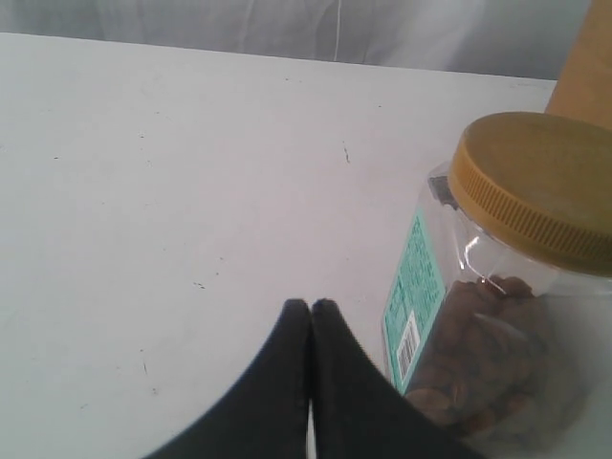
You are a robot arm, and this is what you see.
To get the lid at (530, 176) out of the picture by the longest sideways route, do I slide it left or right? left
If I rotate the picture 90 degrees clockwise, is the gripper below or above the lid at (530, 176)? above
